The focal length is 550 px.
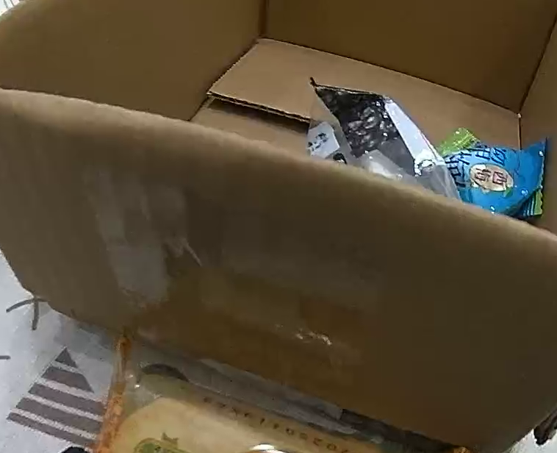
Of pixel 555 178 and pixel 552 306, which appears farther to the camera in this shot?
pixel 555 178

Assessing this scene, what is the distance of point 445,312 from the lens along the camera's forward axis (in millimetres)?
89

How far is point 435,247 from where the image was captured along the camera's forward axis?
0.263 ft

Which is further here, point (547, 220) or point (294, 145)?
point (294, 145)

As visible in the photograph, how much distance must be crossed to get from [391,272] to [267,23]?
0.726 ft

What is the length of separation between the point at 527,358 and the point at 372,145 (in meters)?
0.08

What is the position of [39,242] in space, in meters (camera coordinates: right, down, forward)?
(-0.058, 0.002, 0.124)

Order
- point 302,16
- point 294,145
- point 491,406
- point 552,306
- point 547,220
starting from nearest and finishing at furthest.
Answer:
point 552,306
point 491,406
point 547,220
point 294,145
point 302,16

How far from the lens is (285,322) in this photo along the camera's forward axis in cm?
11.1

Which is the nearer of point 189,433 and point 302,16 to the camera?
point 189,433

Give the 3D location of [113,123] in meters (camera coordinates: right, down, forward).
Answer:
(-0.027, -0.018, 0.088)

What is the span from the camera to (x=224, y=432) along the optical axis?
117 mm

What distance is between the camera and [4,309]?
0.582ft

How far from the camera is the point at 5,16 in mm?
115

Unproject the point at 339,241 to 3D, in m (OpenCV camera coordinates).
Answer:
(0.010, 0.002, 0.087)

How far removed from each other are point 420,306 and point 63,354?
0.407 ft

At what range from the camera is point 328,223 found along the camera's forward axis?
3.34 inches

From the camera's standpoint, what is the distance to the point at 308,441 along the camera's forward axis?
0.382 ft

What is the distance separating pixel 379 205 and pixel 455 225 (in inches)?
0.45

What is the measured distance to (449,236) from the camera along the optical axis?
0.08 metres

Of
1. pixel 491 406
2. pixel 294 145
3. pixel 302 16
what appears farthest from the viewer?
pixel 302 16

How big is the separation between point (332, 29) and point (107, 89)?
139 millimetres
